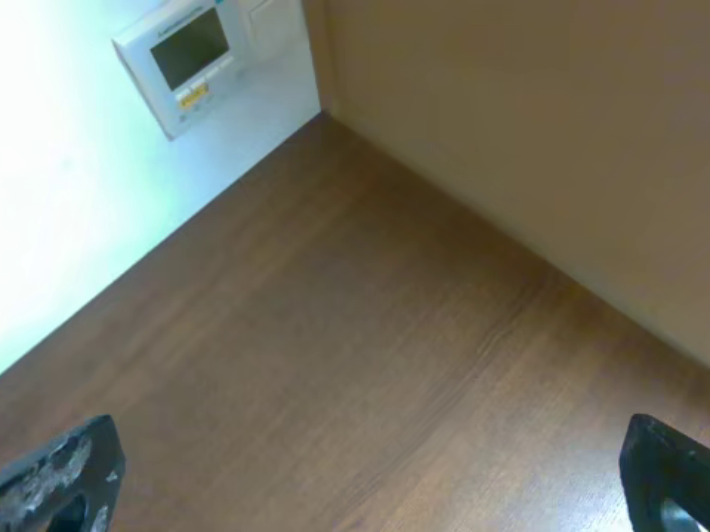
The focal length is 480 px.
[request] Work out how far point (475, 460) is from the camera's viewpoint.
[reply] Approximately 501 mm.
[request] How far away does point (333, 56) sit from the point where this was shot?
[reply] It's roughly 636 mm from the lens.
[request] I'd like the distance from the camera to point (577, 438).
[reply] Estimated at 504 mm.
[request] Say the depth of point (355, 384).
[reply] Approximately 547 mm.
